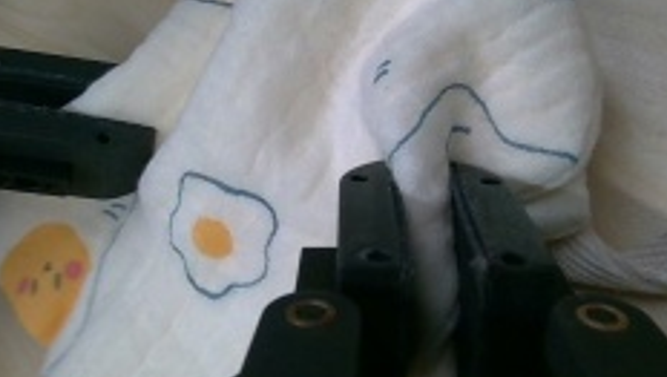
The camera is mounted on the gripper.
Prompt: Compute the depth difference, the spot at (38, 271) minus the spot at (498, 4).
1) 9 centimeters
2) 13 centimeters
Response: 1

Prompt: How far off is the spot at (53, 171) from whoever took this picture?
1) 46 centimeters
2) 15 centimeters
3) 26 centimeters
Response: 2

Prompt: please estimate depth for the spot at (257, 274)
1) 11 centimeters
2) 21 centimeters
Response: 1

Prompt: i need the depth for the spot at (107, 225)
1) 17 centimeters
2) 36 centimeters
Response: 1

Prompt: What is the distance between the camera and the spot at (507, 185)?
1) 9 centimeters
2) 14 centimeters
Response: 1

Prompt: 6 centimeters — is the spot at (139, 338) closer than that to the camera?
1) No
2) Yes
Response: 1

